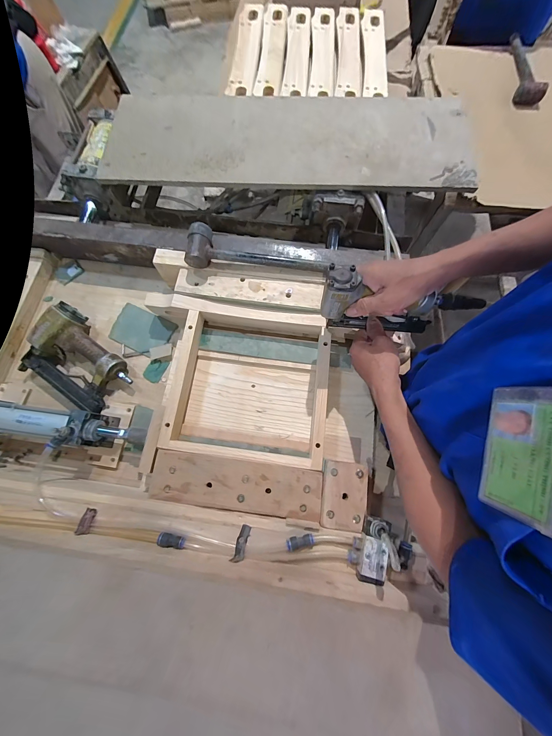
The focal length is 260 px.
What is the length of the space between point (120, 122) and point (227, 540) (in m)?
0.942

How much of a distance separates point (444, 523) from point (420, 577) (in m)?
0.179

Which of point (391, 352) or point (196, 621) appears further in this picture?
point (391, 352)

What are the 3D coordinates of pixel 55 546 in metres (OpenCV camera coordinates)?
(-0.295, 0.239, 0.353)

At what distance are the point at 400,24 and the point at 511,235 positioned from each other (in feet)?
6.109

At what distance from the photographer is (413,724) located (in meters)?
0.298

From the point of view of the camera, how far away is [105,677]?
11.75 inches

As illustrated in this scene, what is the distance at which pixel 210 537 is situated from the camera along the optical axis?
1.322ft

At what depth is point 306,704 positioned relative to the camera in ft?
0.989

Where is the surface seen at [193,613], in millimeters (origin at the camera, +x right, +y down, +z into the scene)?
(-101, 301, 324)

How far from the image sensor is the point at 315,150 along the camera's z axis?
59.2 cm

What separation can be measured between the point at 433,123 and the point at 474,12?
0.948 m

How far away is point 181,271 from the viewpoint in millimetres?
563

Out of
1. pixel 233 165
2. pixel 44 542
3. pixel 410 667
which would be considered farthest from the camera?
pixel 233 165

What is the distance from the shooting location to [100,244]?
58.3 cm

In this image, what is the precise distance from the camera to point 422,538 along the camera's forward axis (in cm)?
32.1

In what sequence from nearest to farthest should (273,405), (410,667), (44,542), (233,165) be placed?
(410,667) < (44,542) < (273,405) < (233,165)

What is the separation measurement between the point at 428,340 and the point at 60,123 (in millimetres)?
1776

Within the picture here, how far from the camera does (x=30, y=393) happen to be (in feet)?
1.811

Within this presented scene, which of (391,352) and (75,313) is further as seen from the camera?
(75,313)

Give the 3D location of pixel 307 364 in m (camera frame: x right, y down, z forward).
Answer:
(0.066, -0.008, 0.552)

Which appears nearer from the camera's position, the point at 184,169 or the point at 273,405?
the point at 273,405

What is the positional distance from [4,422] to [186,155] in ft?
2.166
